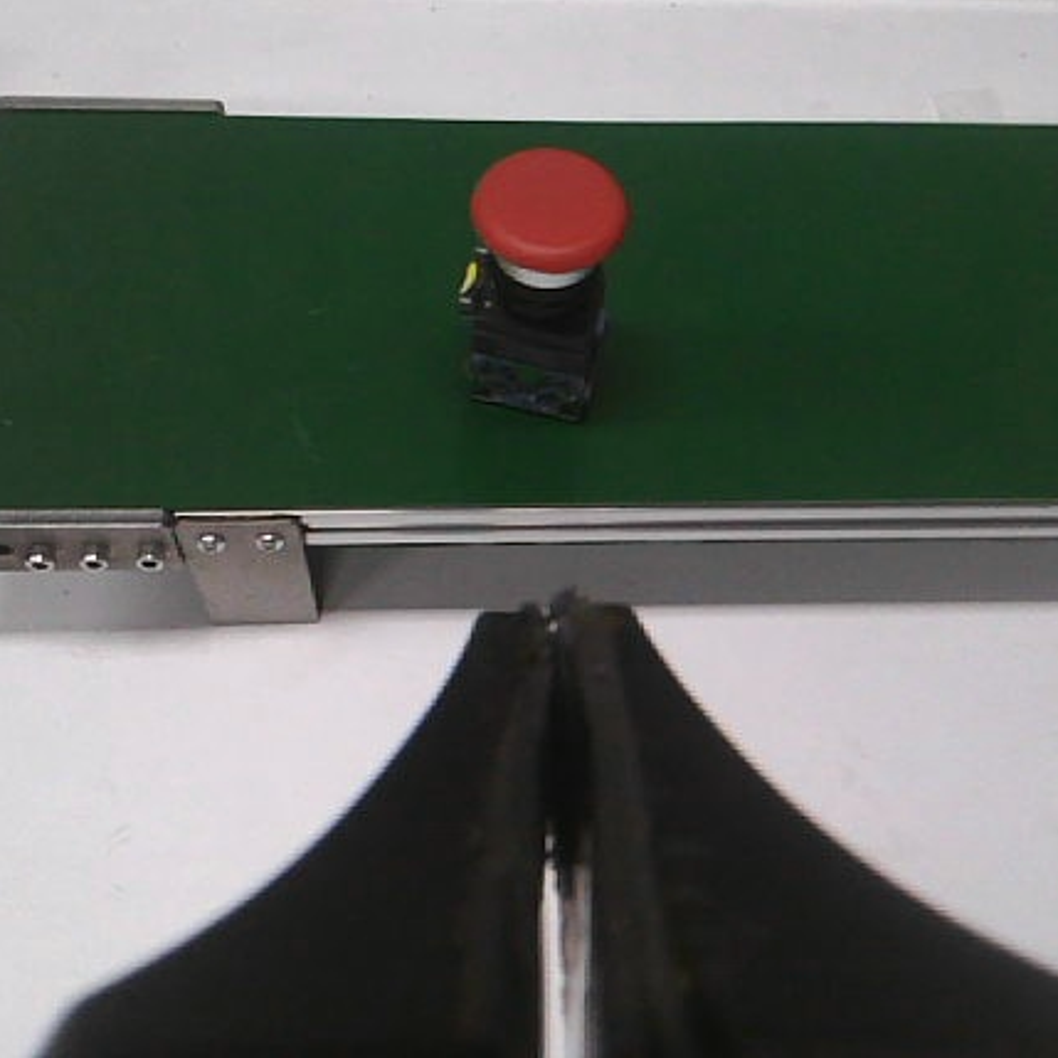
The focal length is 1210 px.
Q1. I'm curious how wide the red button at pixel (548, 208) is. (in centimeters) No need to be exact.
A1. 4 cm.

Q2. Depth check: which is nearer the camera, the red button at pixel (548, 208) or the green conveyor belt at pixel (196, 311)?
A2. The red button.

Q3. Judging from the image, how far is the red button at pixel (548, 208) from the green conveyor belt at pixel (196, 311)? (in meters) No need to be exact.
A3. 0.13 m.

